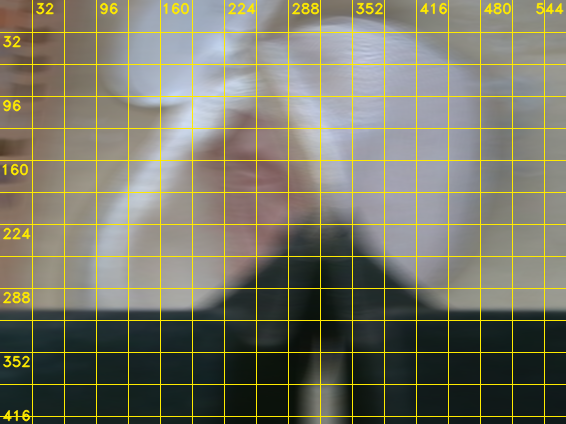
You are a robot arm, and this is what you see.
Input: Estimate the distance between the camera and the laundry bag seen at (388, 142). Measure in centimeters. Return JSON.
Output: {"estimate_cm": 17.3}
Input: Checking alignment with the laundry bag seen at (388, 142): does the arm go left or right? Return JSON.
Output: {"estimate": "right"}
